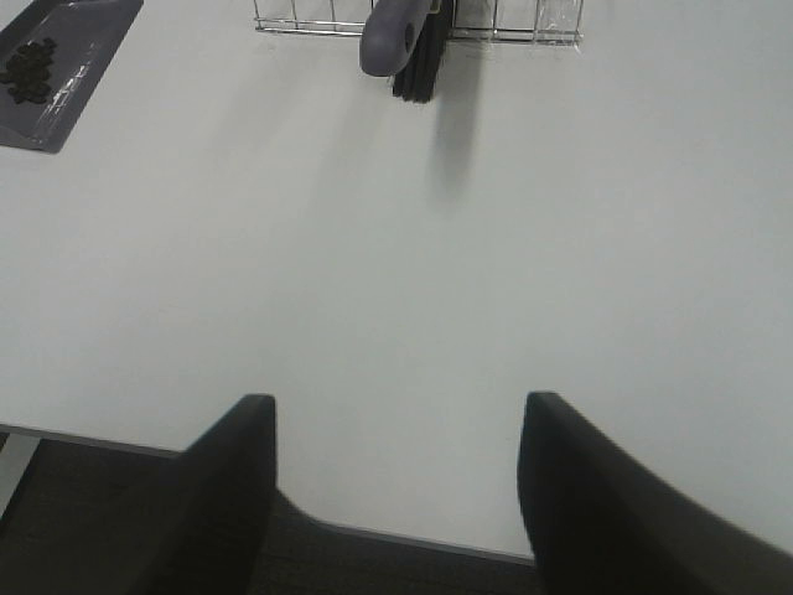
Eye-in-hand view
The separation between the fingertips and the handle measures 28.5 cm.
